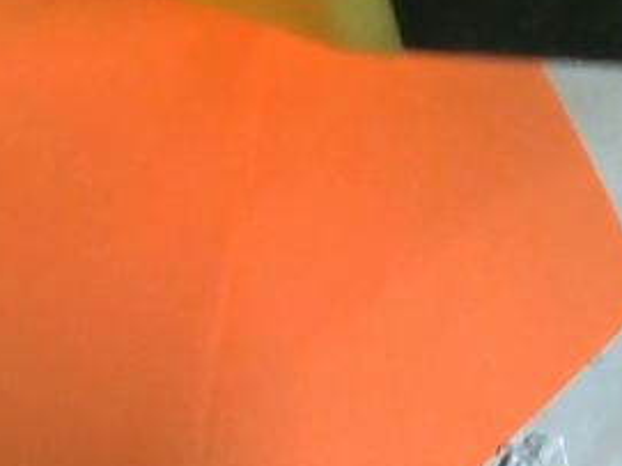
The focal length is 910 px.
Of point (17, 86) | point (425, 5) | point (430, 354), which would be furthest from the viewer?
point (430, 354)

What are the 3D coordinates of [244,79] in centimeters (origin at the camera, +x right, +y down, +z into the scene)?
(-0.8, -1.7, 10.4)

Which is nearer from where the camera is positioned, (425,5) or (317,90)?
(425,5)

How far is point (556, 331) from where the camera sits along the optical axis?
126mm

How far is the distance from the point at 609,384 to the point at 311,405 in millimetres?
49

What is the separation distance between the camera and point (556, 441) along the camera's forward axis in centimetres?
12.3

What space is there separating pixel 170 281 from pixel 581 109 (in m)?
0.067

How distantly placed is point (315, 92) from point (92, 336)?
0.039 meters

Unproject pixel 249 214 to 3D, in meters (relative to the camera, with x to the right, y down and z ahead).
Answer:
(-0.007, -0.002, 0.102)

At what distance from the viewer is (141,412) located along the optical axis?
92mm

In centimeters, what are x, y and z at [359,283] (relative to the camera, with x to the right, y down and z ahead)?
(0.5, 0.6, 10.9)

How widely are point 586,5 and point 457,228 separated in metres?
0.065

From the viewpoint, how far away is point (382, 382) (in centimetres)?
10.9

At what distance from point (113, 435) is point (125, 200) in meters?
0.024

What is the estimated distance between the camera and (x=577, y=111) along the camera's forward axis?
132 mm

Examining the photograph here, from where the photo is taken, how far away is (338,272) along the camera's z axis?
10.8 centimetres

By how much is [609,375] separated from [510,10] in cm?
8.6

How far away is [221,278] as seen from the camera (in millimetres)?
99

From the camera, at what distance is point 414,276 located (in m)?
0.114

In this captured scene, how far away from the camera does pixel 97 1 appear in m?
0.095

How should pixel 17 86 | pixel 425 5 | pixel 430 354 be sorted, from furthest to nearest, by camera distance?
pixel 430 354 → pixel 17 86 → pixel 425 5

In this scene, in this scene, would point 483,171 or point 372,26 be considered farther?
point 483,171

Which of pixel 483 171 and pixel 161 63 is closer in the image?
pixel 161 63
